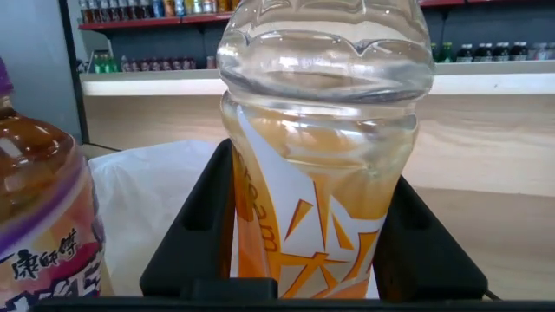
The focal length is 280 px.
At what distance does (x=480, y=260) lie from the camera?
0.974 ft

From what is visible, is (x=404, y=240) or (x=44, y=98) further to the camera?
(x=44, y=98)

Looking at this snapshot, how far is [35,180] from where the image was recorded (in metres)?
0.109

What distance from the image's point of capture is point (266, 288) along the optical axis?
6.1cm

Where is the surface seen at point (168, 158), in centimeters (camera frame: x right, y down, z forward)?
(-9.1, 0.3, 23.9)

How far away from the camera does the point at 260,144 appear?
77mm

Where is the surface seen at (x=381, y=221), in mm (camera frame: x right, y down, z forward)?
(30, 19, 83)

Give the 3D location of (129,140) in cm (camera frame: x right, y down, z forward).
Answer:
(-26.9, -2.6, 51.7)

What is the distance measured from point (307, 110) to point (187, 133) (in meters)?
0.444

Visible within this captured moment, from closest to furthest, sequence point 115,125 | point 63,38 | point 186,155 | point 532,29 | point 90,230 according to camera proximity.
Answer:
point 90,230, point 186,155, point 63,38, point 115,125, point 532,29

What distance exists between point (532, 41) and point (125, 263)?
6.868ft

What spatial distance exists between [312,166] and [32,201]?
10.9cm

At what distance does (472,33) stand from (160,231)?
6.305 feet

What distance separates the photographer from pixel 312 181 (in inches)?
2.94

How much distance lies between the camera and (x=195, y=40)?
183.0cm

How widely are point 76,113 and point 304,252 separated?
1.312 ft

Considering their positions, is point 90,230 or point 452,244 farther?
point 90,230

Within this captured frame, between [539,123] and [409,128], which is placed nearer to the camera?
[409,128]

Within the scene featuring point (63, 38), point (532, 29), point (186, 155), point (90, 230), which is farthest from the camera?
point (532, 29)

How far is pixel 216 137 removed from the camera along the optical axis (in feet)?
1.569

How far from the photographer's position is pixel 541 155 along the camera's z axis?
0.379 metres

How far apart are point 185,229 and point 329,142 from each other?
45 mm

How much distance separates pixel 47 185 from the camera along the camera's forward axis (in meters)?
0.112
